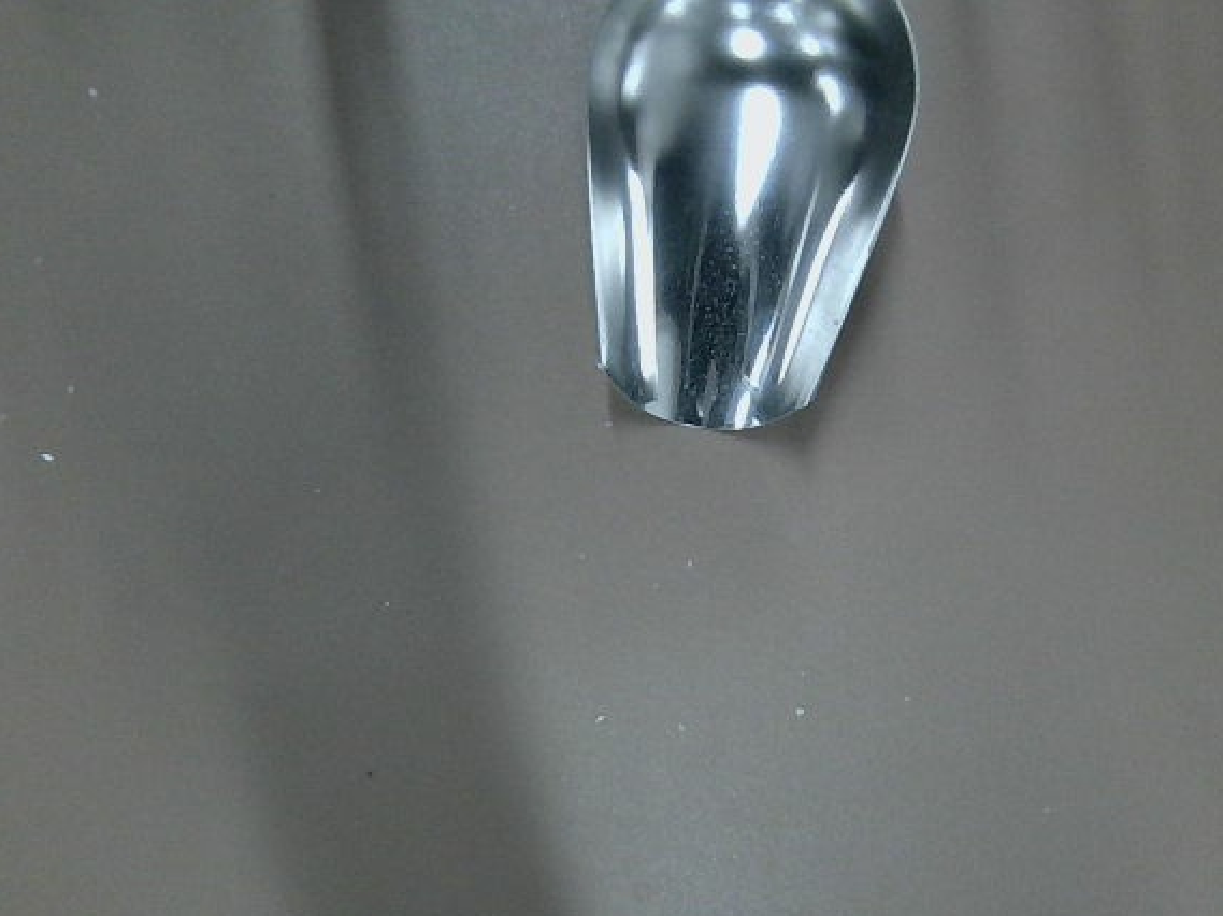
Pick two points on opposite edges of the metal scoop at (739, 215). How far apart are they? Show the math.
True size ≈ 9.1 cm
Edge pixels: (590, 215), (886, 215)
Size in pixels = 886 − 590 = 296 px
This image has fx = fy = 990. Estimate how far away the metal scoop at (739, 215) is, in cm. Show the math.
Depth = focal length × true size / size in pixels = 990 × 9.1 / 296 = 30.4 cm
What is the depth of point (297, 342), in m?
0.325
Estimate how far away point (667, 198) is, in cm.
30.4
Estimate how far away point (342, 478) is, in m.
0.327
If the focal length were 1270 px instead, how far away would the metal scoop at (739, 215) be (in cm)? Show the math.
Depth = focal length × true size / size in pixels = 1270 × 9.1 / 296 = 39.0 cm
